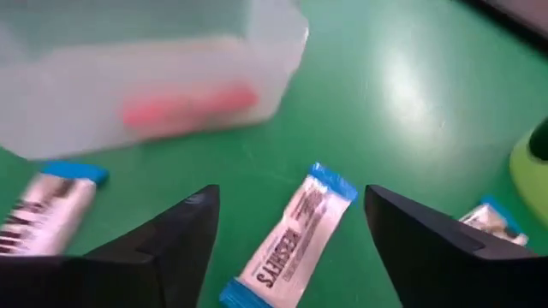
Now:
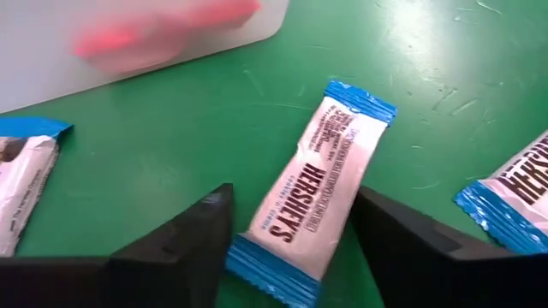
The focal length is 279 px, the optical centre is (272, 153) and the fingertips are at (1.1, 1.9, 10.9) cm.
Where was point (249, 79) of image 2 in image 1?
[247, 152]
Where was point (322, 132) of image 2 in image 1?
[302, 204]
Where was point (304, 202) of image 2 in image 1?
[283, 258]
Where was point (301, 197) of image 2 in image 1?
[281, 254]
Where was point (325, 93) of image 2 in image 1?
[307, 173]
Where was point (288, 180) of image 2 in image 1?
[273, 239]
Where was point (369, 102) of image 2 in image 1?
[339, 183]
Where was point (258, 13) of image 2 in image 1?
[258, 103]
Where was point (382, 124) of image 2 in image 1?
[346, 204]
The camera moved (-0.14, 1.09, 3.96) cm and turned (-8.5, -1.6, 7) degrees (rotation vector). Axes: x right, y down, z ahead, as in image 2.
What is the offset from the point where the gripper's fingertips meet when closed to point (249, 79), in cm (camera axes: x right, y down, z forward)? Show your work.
In image 1: (247, 152)
Lens distortion: small
Without the rotation = (247, 152) rotated by (8.5, 1.6, -7) degrees = (252, 113)
Parallax in y = 113 − 79 = 34 px
Pixels from centre = 113 − 153 = -40 px
Depth = (focal length × move down − pixels from centre × move ahead) ÷ parallax = (279 × 1.09 − (-40) × 3.96) ÷ 34 = (304.11 − (-158.4)) ÷ 34 = 462.51 ÷ 34 = 13.6 cm
Right of the camera = (x − centre x) × depth ÷ focal length = (249 − 272) × 13.6 ÷ 279 = -1.1 cm
Down from the camera = (y − centre y) × depth ÷ focal length = (79 − 153) × 13.6 ÷ 279 = -3.6 cm
Offset = (right, down, depth) − fingertips = (-1.1, -3.6, 13.6) − (1.1, 1.9, 10.9) = (-2.2, -5.5, 2.7) cm
Between the fingers? no
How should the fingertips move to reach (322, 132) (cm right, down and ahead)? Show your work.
In image 1: (302, 204)
Lens distortion: small
Without the rotation = (302, 204) rotated by (8.5, 1.6, -7) degrees = (313, 158)
Parallax in y = 158 − 132 = 26 px
Pixels from centre = 158 − 153 = 5 px
Depth = (focal length × move down − pixels from centre × move ahead) ÷ parallax = (279 × 1.09 − 5 × 3.96) ÷ 26 = (304.11 − 19.8) ÷ 26 = 284.31 ÷ 26 = 10.9 cm
Right of the camera = (x − centre x) × depth ÷ focal length = (322 − 272) × 10.9 ÷ 279 = 2.0 cm
Down from the camera = (y − centre y) × depth ÷ focal length = (132 − 153) × 10.9 ÷ 279 = -0.8 cm
Offset = (right, down, depth) − fingertips = (2.0, -0.8, 10.9) − (1.1, 1.9, 10.9) = (0.9, -2.7, 0.0) cm
Between the fingers? no
